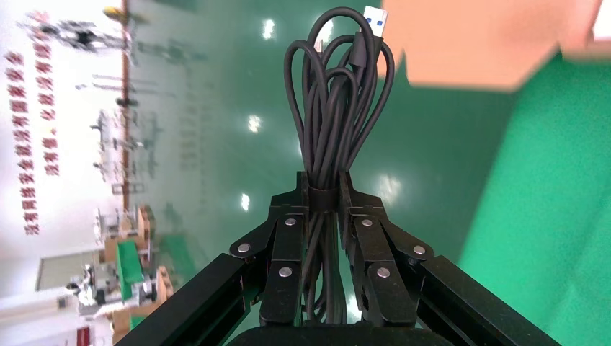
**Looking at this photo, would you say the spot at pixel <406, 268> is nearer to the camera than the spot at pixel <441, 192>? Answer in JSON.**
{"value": true}

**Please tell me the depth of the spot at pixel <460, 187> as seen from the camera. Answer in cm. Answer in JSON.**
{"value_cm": 38.5}

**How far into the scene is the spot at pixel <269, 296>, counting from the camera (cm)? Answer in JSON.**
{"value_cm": 8.6}

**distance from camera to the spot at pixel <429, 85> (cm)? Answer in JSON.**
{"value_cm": 40.7}

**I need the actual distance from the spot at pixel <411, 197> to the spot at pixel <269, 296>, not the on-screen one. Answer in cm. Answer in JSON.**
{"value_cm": 38.7}

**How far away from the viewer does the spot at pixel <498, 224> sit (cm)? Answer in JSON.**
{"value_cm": 35.5}

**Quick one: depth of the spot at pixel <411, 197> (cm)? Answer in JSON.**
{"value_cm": 44.0}

